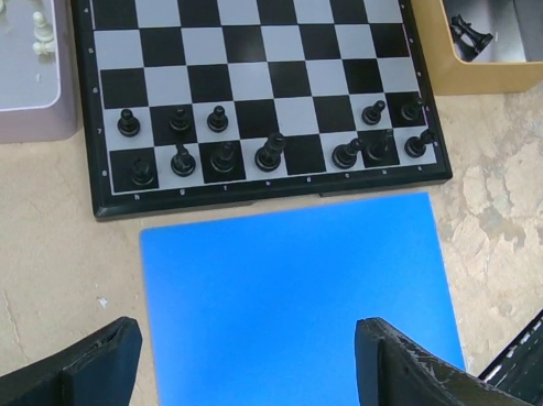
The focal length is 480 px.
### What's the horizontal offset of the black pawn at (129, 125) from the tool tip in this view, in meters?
Close to 0.097 m to the left.

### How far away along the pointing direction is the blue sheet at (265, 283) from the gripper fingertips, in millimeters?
Around 134 mm to go.

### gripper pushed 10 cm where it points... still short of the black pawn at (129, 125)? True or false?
true

